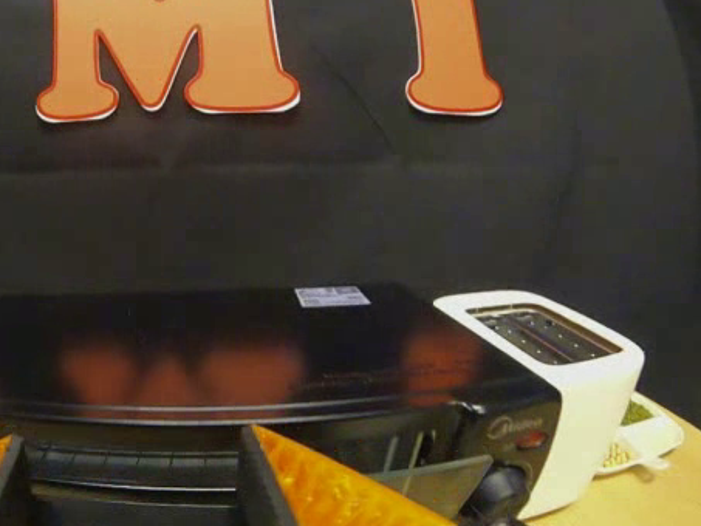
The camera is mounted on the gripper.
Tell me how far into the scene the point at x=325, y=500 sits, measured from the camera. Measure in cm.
It's 11.2 centimetres away.
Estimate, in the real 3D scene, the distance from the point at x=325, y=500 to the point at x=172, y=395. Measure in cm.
About 9.0 centimetres apart.
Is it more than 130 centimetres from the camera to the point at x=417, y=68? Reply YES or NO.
NO
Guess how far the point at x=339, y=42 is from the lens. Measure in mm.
I'd say 603 millimetres.
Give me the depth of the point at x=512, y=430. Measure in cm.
I'd estimate 19.0 centimetres.
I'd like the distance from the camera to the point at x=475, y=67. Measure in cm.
Estimated at 65.8 centimetres.
